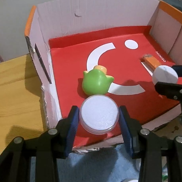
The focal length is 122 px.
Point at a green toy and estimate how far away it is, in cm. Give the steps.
Pixel: (96, 80)
Opposite edges: (82, 81), (114, 78)
Size in pixels = sqrt((114 - 82)**2 + (81 - 78)**2) = 32 px
Real size ~ 4.6 cm
Depth = focal length * real size / size in pixels = 122 * 4.6 / 32 = 17.5 cm
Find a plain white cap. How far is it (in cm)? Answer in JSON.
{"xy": [99, 115], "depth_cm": 11.0}
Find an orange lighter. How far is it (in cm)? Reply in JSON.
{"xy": [151, 62], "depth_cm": 22.1}
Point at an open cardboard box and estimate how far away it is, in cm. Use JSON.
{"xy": [102, 14], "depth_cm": 22.3}
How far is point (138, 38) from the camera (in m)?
0.28
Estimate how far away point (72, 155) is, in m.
0.13
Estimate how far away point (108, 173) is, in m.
0.12
